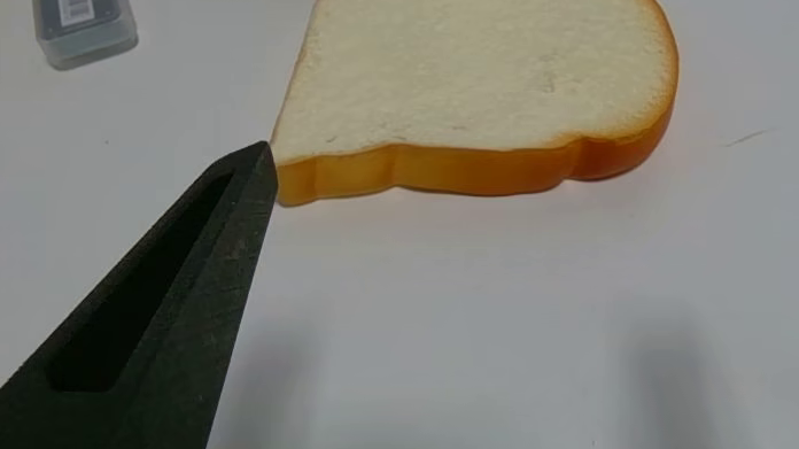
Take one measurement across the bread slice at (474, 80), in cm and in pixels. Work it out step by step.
Real span ≈ 13.6 cm
Edges: (287, 90), (678, 71)
Span in the image = √((678 − 287)² + (90 − 71)²) = 391 px
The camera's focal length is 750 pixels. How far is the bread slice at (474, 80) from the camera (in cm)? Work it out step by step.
Distance = focal length × real span / span in the image = 750 × 13.6 / 391 = 26.1 cm
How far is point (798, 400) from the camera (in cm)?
19.5
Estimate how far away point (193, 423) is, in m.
0.093
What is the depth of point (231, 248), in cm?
10.8
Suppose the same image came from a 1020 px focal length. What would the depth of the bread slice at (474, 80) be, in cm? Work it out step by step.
Distance = focal length × real span / span in the image = 1020 × 13.6 / 391 = 35.5 cm
